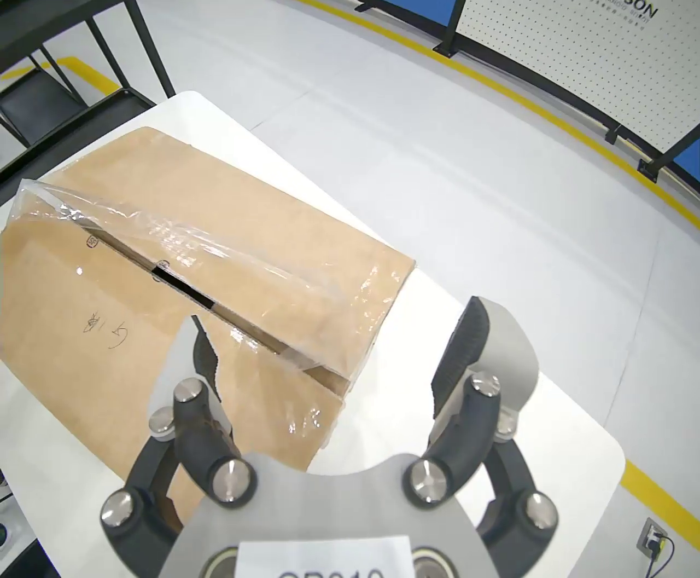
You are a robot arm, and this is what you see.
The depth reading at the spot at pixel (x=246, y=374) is 172 millimeters.
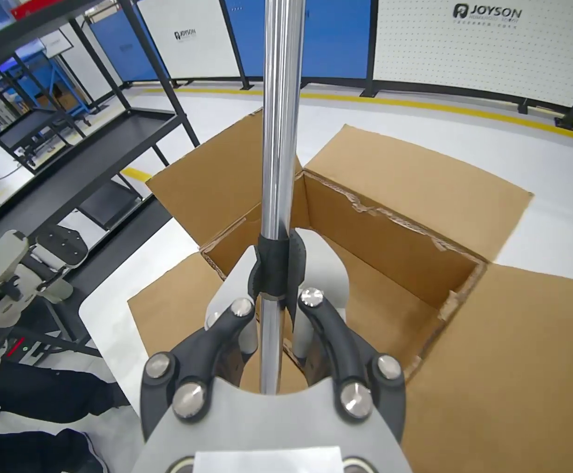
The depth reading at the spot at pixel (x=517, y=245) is 1012 millimeters.
